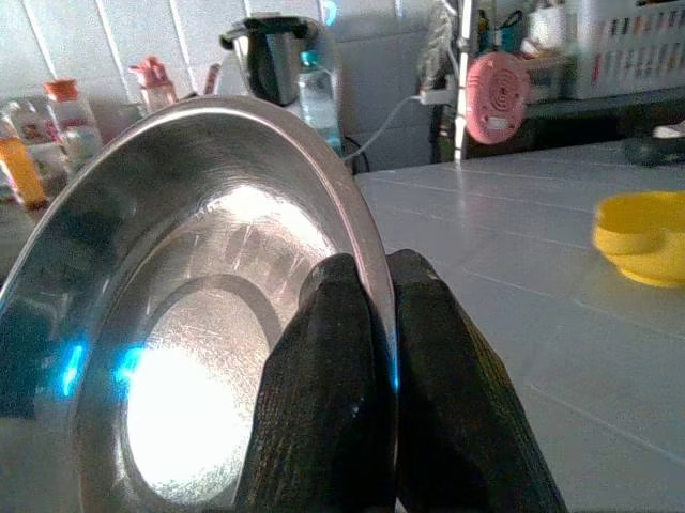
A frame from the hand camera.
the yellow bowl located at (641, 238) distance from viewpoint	31.4cm
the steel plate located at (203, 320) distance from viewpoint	15.3cm
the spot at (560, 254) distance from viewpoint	42.2cm
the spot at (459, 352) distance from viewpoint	6.3cm
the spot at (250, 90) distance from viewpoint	90.4cm
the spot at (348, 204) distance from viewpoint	8.6cm
